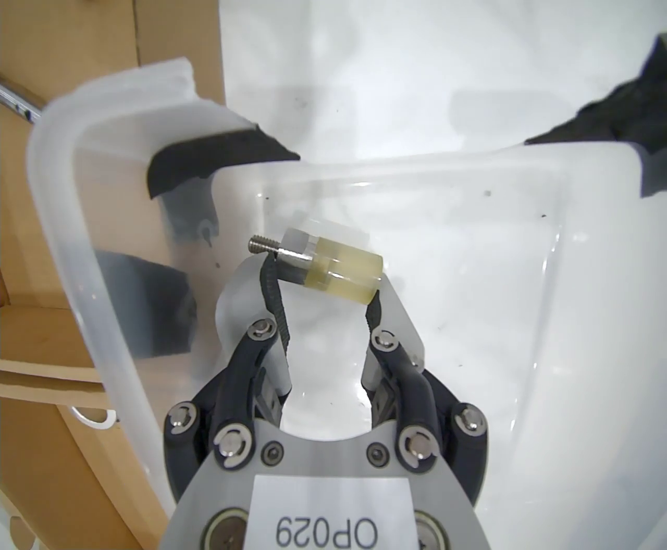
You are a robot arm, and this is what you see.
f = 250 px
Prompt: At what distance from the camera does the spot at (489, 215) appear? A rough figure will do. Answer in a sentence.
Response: It's about 13 centimeters away.

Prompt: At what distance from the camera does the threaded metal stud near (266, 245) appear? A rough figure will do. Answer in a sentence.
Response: It's about 12 centimeters away.

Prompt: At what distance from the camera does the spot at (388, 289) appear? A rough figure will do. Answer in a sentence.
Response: It's about 12 centimeters away.

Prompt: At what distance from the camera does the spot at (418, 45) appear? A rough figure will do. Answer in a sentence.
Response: It's about 11 centimeters away.

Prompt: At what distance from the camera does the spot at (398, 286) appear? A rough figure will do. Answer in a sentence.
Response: It's about 15 centimeters away.

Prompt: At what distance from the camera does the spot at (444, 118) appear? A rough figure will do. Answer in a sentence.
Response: It's about 12 centimeters away.

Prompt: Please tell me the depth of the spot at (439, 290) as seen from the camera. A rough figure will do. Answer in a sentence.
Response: The depth is 15 centimeters.

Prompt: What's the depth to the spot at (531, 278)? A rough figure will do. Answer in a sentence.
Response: The depth is 14 centimeters.

